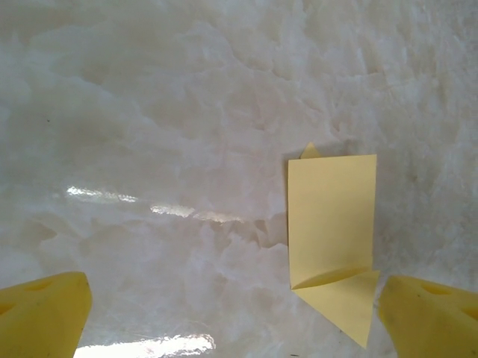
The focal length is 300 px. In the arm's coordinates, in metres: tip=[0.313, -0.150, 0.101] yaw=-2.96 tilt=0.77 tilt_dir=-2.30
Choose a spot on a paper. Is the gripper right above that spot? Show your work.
Paper: at (331, 189)
Spot straight below the gripper: (140, 240)
Offset right in the image: about 0.154 m
Offset up in the image: about 0.026 m
Image right, in the arm's axes = (cos(yaw), sin(yaw)) = (cos(-2.96), sin(-2.96)) = (-0.984, -0.181)
Image up, in the arm's axes = (-sin(yaw), cos(yaw)) = (0.181, -0.984)
Move = offset right * image right + offset up * image up = 0.154 * (-0.984, -0.181) + 0.026 * (0.181, -0.984) = (-0.147, -0.053) m
Goal = tip + move = (0.313, -0.150) + (-0.147, -0.053) = (0.166, -0.203) m
Distance to move = sqrt((-0.147)^2 + (-0.053)^2) = 0.156 m
Lined up (within 0.02 m)? 0.156 >= 0.02, so no
